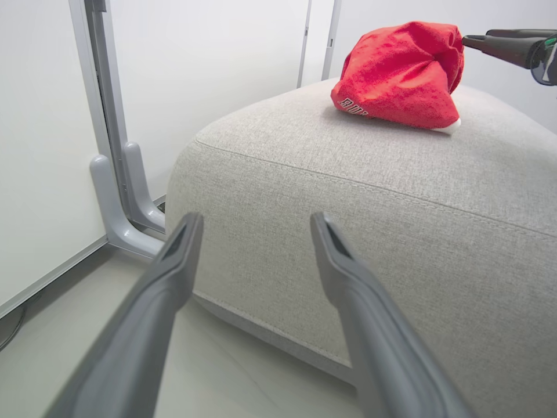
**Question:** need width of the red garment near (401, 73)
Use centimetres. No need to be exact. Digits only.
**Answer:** 14

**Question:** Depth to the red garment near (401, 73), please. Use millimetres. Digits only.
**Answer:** 317

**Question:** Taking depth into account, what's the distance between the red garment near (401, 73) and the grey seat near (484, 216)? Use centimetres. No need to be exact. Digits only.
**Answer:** 18

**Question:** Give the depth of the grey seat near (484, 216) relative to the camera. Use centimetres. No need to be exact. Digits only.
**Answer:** 23

